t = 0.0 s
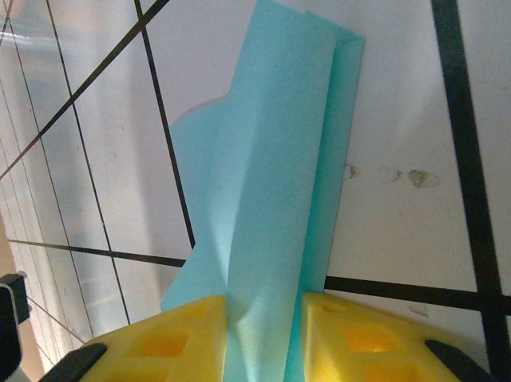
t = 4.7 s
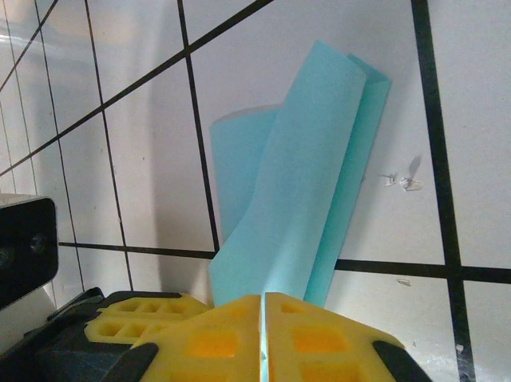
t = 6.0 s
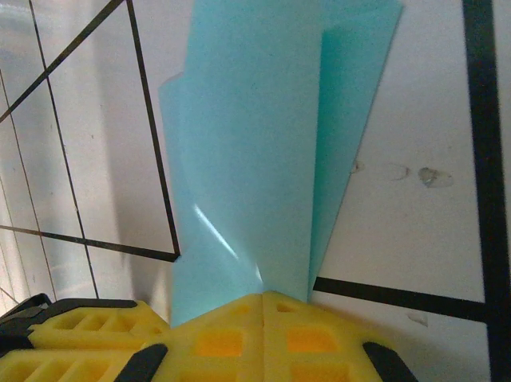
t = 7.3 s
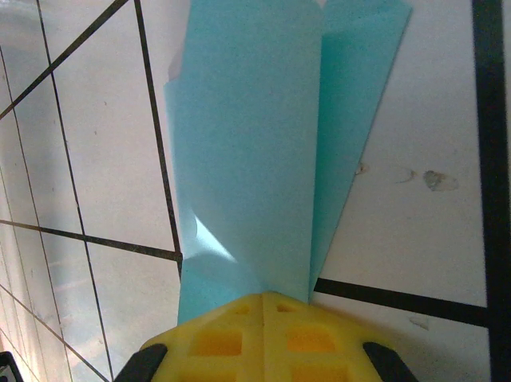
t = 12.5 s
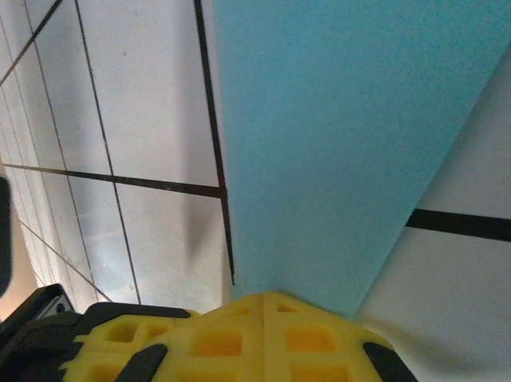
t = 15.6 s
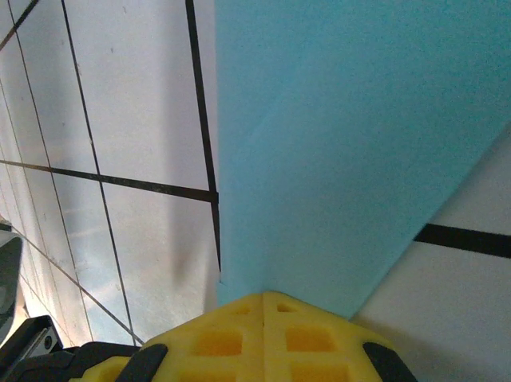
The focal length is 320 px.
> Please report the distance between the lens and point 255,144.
8.5 centimetres
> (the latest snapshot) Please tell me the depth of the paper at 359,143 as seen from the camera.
6.7 centimetres
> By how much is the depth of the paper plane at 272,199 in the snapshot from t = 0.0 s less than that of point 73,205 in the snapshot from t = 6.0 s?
11.2 centimetres
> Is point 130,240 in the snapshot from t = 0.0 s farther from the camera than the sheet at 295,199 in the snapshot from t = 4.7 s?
yes
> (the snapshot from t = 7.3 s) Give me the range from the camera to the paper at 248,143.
8.6 centimetres
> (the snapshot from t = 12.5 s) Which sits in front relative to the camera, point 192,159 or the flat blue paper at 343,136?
the flat blue paper at 343,136
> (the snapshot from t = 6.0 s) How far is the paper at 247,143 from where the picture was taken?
8.5 centimetres
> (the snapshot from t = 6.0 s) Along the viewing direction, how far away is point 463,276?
5.9 centimetres
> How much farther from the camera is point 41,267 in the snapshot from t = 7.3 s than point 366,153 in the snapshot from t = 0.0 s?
20.2 centimetres
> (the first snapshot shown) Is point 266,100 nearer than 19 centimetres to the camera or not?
yes
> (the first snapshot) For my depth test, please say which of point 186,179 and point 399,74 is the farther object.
point 186,179
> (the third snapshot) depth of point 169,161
11.4 centimetres
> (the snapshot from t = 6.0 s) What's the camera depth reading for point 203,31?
8.9 centimetres
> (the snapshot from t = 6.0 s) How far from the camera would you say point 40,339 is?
11.6 centimetres
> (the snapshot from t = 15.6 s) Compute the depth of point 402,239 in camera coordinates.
6.4 centimetres
